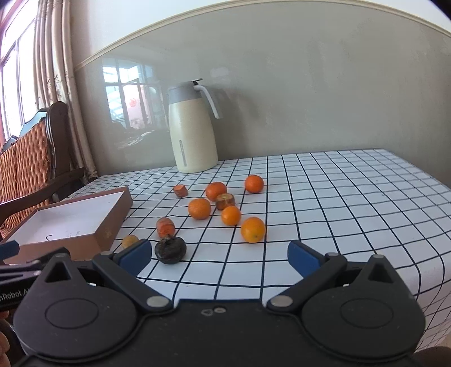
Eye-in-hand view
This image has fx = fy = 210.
Prompt: If the only one of the cream thermos jug and the orange @ column 252, row 227 left unmoved is the one nearest the lens, is the cream thermos jug left unmoved?
Response: no

Prompt: Which way should I push the dark round fruit @ column 171, row 249 to get it closer to the orange @ column 252, row 227: right or left, from the camera's view?
Response: right

Prompt: If the robot shifts sideways to the camera's right, does it go away from or toward the box @ column 85, row 224?
Response: away from

Prompt: If a report wrongly lists one of the orange @ column 252, row 227 or the cream thermos jug as the smaller, which one does it list?
Response: the cream thermos jug

Prompt: If pixels are streamed from the bottom row upward, does the dark round fruit @ column 171, row 249 arrive before the cream thermos jug?
Response: yes

Prompt: When packing a bag, which of the cream thermos jug or the orange @ column 252, row 227 is the less bulky item to fit in?
Response: the orange

